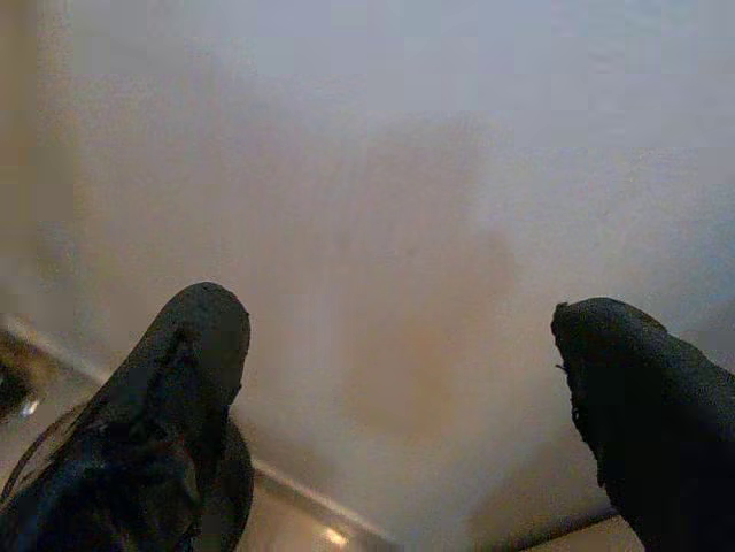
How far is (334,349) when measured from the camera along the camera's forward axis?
390 millimetres

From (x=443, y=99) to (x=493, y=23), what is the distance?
0.121ft

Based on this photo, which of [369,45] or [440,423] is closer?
[369,45]

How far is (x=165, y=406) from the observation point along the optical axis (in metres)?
0.068

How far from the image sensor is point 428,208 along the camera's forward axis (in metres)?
0.251

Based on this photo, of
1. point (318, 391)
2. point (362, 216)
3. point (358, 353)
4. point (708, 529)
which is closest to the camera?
point (708, 529)

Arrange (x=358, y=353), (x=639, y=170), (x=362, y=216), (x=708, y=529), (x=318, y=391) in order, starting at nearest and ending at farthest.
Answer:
(x=708, y=529) < (x=639, y=170) < (x=362, y=216) < (x=358, y=353) < (x=318, y=391)

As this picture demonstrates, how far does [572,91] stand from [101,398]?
0.190 metres

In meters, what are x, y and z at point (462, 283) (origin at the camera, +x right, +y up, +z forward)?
(0.058, -0.005, 0.278)

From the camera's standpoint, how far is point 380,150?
9.41 inches

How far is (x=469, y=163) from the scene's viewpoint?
22.3 cm

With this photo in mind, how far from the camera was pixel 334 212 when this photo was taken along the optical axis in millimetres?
285

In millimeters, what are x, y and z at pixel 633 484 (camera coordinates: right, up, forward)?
(44, -34, 76)

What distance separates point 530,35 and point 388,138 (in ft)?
0.260

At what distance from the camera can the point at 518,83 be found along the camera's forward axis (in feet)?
0.621

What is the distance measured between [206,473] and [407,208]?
0.201m

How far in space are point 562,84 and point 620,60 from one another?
2.1cm

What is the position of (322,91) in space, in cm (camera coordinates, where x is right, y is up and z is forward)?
(-2.1, 9.0, 22.9)

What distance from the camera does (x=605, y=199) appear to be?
20.7 cm

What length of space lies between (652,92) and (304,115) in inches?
6.17

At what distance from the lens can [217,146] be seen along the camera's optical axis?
0.941ft

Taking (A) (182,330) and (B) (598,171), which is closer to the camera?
(A) (182,330)

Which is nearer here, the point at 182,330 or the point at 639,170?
the point at 182,330
